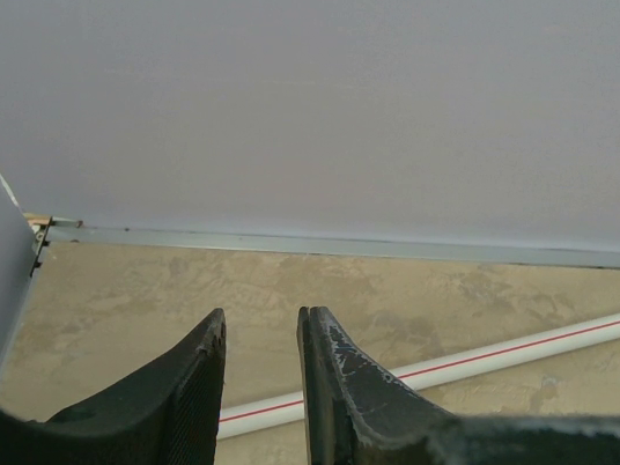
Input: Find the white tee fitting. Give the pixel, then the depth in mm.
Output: No white tee fitting in view, so I can't say.
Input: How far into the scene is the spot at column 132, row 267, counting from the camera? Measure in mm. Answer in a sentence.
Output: It's 558 mm away.
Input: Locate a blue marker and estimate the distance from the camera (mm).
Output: I can't answer that: there isn't a blue marker in the photo.
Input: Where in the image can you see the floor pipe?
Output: column 517, row 353
